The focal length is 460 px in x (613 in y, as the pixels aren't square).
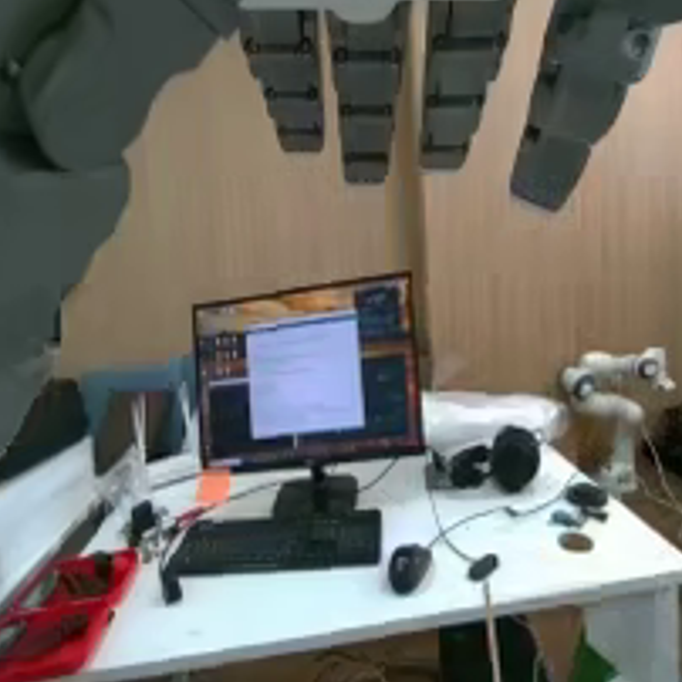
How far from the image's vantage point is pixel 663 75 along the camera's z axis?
8.340 ft

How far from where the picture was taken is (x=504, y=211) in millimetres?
2519

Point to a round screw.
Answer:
(643,42)

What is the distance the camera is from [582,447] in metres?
2.764

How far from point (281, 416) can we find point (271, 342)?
135mm

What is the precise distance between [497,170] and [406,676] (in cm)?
191.2

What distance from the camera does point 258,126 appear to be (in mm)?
2530

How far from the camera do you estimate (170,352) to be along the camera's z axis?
2.586 metres

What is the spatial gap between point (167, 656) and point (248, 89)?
2.291m

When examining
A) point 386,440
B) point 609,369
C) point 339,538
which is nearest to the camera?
point 339,538

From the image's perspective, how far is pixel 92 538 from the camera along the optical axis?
120.2cm

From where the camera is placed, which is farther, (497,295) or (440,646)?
(497,295)

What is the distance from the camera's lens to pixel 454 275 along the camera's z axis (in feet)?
8.289

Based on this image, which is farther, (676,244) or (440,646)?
(676,244)

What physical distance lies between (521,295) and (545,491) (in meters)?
1.689

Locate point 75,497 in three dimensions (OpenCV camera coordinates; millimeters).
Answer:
(-709, 316, 1223)

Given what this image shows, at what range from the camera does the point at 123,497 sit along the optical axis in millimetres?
1131

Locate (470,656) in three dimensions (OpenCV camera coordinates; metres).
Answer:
(0.297, 0.543, 1.057)
